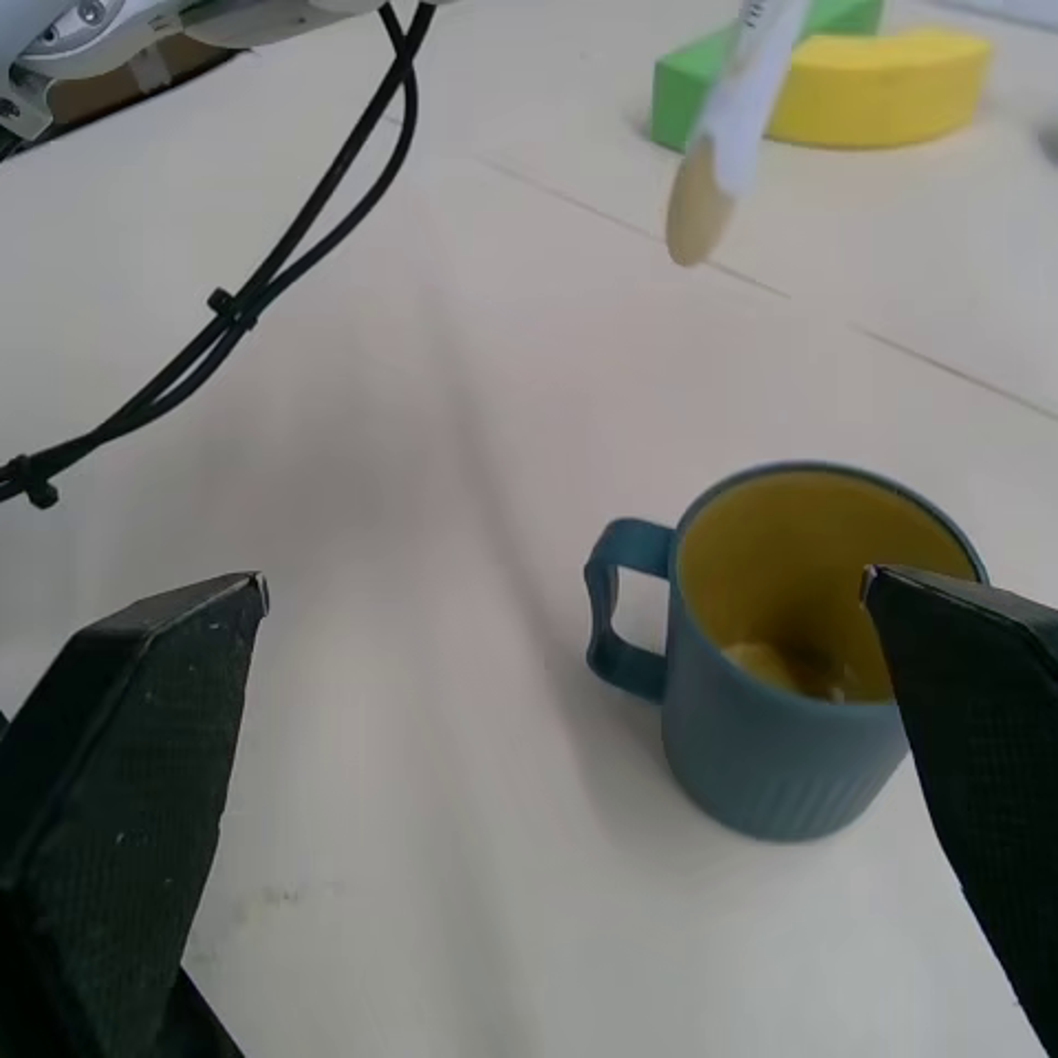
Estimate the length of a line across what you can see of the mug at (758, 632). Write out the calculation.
Real size ≈ 10.5 cm
Edges: (684, 790), (839, 464)
Size in the image = √((839 − 684)² + (790 − 464)²) = 361 px
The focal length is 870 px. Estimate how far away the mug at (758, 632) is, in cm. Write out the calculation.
Depth = focal length × real size ÷ size in the image = 870 × 10.5 ÷ 361 = 25.3 cm
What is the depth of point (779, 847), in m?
0.25
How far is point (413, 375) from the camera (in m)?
0.42
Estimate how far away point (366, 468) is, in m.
0.38
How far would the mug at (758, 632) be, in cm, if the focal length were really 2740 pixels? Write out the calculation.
Depth = focal length × real size ÷ size in the image = 2740 × 10.5 ÷ 361 = 79.7 cm
